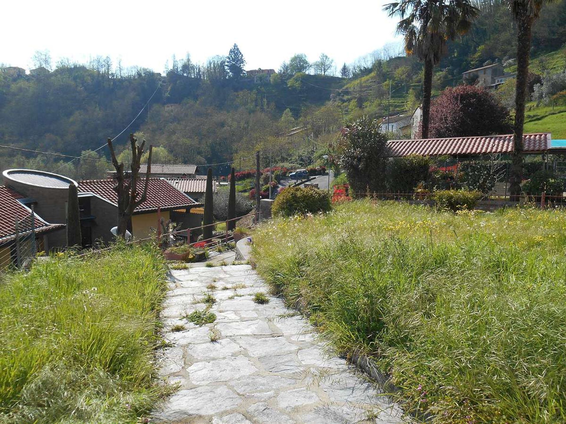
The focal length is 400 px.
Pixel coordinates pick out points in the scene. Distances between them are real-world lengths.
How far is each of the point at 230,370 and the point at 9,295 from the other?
248cm

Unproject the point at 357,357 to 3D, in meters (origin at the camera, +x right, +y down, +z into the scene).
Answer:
(0.67, 1.31, 3.64)

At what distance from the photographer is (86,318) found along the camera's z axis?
3428mm

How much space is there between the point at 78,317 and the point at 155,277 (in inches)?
99.7

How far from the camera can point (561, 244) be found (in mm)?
6359

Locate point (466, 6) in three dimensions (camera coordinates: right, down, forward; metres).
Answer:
(8.88, -9.94, 19.56)

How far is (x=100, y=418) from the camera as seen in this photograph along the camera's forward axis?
2455 mm

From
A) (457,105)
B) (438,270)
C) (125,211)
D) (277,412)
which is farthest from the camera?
(457,105)

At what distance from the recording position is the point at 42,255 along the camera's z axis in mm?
8297

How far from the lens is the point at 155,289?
18.0 feet

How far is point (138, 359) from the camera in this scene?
131 inches

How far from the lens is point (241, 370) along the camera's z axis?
3.61 m

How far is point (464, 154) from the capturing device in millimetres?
20266

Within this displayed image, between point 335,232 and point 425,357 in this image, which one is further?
point 335,232

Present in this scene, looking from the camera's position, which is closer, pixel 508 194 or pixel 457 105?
pixel 508 194

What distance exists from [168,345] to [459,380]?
2.76m

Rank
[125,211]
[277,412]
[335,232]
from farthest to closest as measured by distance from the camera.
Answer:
[125,211] > [335,232] > [277,412]

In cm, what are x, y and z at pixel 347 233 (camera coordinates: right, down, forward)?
(101, 34, 630)

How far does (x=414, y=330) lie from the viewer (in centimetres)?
336

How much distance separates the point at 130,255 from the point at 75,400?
4423 mm

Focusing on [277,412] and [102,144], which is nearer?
[277,412]

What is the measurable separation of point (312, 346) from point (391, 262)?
131cm

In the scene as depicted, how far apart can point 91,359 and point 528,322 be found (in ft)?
10.6
